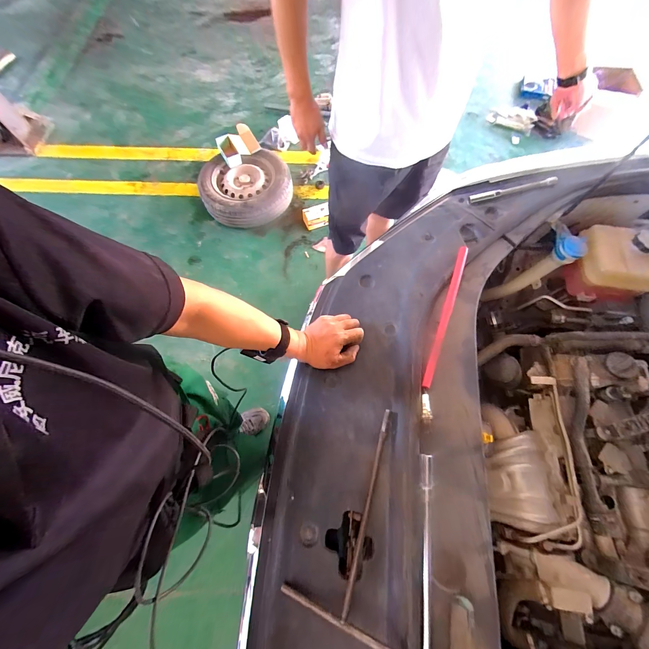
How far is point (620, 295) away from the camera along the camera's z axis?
619mm

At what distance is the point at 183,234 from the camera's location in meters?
1.654

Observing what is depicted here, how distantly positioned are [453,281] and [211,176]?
1.613 metres

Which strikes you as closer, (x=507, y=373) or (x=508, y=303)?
(x=507, y=373)

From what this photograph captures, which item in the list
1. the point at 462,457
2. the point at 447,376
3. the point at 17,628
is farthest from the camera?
the point at 447,376

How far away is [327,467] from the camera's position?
1.536 feet

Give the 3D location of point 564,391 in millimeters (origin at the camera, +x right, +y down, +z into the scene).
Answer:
(533, 148, 626)

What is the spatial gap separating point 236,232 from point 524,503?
1652 millimetres

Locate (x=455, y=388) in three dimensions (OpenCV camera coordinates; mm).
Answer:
(230, 112, 495)

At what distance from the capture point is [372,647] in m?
0.366

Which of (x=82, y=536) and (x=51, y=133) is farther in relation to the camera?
(x=51, y=133)

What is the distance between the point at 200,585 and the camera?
102.9 centimetres

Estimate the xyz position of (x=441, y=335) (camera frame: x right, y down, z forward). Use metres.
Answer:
(0.214, 0.021, 0.516)

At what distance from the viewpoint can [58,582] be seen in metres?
0.218

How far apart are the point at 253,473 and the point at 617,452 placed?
2.731 feet

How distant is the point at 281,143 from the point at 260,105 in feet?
1.349

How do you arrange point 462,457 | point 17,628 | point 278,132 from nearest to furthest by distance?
point 17,628 → point 462,457 → point 278,132

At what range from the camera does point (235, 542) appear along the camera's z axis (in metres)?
1.004

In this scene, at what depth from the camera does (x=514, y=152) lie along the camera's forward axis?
2063 millimetres

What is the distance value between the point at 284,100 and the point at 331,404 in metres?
2.199

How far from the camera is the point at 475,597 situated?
14.32 inches

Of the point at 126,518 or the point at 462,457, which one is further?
the point at 462,457

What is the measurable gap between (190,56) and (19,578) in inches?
107.60
